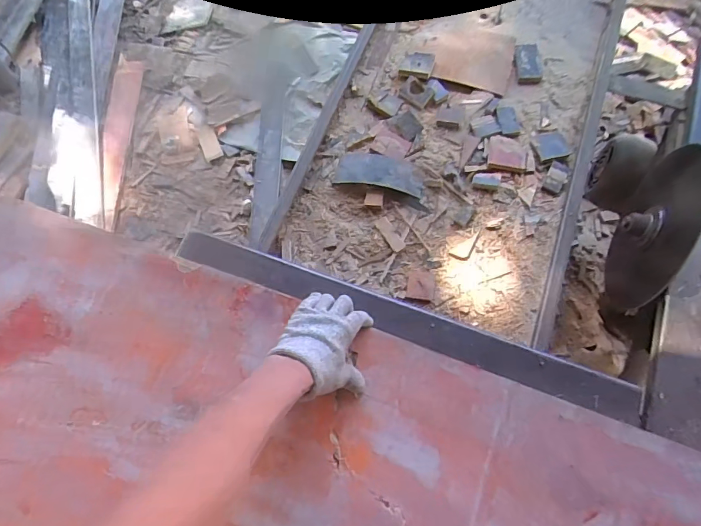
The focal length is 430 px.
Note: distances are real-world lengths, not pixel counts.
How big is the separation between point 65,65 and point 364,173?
1.519 metres

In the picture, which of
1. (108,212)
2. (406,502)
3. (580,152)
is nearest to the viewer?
(406,502)

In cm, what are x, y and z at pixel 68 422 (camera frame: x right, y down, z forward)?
(-39.3, 22.2, 60.4)

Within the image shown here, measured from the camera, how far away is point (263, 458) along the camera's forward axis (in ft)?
1.842

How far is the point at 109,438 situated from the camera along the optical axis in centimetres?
59.3

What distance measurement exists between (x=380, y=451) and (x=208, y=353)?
0.277m

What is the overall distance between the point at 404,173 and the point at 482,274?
0.733ft

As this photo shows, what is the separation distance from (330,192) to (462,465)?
49.2 centimetres

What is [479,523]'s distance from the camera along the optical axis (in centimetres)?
54.6

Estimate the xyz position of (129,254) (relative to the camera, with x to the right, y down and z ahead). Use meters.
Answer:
(-0.346, -0.013, 0.679)

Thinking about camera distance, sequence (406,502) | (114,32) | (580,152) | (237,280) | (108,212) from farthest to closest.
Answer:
1. (114,32)
2. (108,212)
3. (580,152)
4. (237,280)
5. (406,502)

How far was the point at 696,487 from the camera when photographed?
1.818 feet

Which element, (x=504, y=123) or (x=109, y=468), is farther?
(x=504, y=123)

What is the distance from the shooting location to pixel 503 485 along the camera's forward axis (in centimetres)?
55.6

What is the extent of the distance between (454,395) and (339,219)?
1.181 ft

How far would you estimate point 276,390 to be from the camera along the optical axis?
1.441 ft

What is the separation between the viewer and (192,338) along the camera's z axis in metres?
0.634

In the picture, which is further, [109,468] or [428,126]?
[428,126]

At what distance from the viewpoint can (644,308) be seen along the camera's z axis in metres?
0.713

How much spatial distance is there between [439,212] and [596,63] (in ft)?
1.449

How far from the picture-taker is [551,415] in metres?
0.580

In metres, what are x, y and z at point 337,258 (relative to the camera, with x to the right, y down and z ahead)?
(-0.022, -0.008, 0.751)
